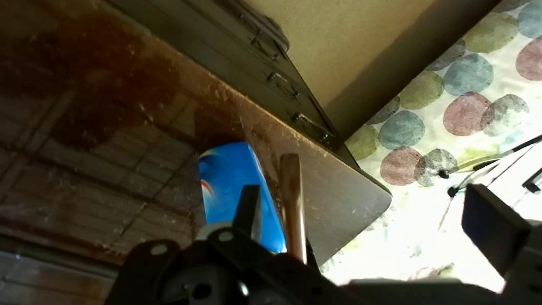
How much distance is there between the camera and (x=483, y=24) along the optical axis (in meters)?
1.210

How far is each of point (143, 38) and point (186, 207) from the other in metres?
0.233

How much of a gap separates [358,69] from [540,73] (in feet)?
1.892

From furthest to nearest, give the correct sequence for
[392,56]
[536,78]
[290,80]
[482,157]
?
[392,56], [482,157], [536,78], [290,80]

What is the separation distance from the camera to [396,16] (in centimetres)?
128.6

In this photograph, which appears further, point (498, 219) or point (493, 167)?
point (493, 167)

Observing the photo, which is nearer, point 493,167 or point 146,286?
point 146,286

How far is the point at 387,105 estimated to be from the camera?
1361 millimetres

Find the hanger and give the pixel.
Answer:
[292,204]

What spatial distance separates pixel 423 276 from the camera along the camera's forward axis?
1637 mm

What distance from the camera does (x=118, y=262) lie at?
0.546 meters

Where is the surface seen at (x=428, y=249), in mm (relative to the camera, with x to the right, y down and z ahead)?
(648, 398, 1506)

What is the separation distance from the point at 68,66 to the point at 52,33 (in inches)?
1.27

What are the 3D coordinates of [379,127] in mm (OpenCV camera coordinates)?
(389, -91, 1326)

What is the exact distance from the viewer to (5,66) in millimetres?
356

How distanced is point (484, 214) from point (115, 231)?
47.5 centimetres

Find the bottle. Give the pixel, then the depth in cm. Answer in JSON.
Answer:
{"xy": [235, 174], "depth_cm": 40.8}

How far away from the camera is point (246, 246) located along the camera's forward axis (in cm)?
11.0

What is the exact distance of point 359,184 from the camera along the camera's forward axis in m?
0.564
